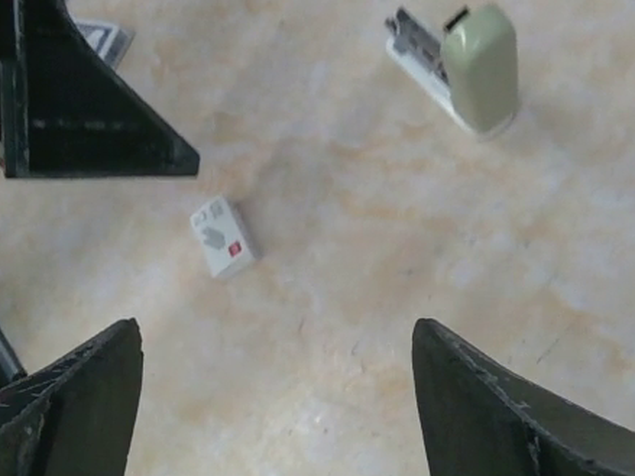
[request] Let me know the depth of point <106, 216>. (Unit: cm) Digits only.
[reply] 49.6
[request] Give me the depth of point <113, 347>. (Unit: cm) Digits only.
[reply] 12.0
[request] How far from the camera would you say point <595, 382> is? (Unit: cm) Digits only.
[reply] 28.9
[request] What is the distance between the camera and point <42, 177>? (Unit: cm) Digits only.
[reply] 26.7
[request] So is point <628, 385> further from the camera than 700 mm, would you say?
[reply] No
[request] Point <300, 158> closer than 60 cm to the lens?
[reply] Yes
